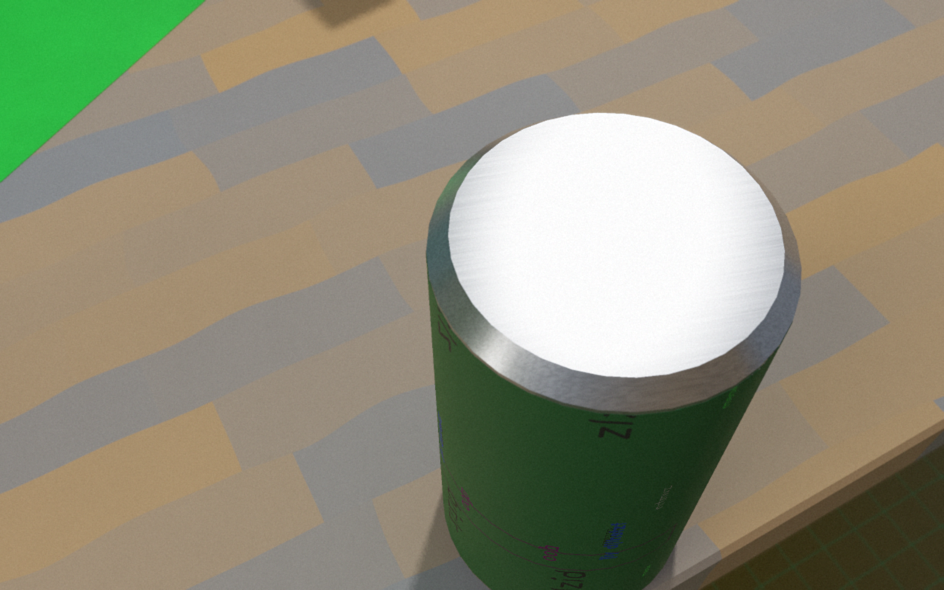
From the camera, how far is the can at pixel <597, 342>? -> Approximately 15 cm
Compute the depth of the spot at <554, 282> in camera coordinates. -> Approximately 15 cm
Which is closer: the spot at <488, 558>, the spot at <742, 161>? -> The spot at <488, 558>
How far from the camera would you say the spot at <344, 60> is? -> Approximately 37 cm
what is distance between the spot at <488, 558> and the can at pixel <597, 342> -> Approximately 10 cm
